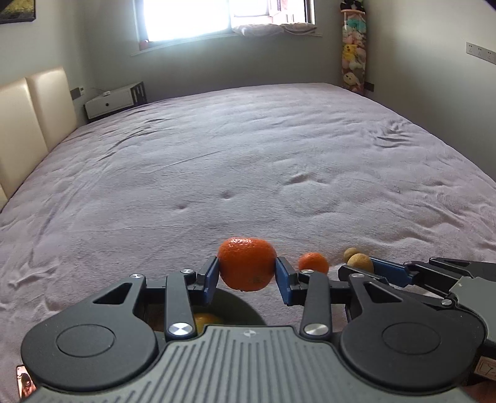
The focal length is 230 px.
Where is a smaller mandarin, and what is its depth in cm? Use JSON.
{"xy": [313, 263], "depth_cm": 31.3}
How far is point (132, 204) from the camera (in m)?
0.51
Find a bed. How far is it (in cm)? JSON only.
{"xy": [248, 155], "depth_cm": 63.7}
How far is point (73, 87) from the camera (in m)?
1.29
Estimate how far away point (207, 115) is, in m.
0.97
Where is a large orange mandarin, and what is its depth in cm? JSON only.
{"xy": [247, 263], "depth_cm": 14.7}
